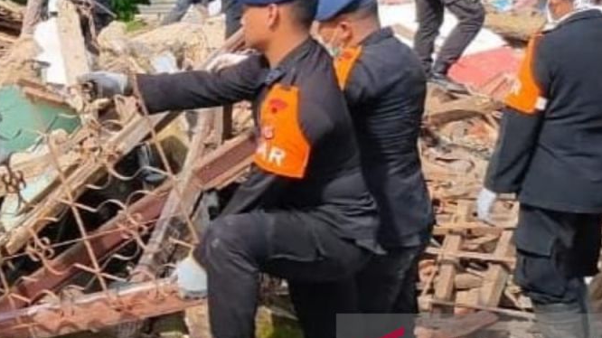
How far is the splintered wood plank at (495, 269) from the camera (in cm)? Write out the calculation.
Opposite edges: (511, 231), (486, 308)
Actual span ≈ 35.6 cm
Span in pixels = sqrt((511 - 486)^2 + (308 - 231)^2) = 81 px
Focal length ≈ 1200 px
Depth = focal length * actual span / span in pixels = 1200 * 35.6 / 81 = 527.4 cm
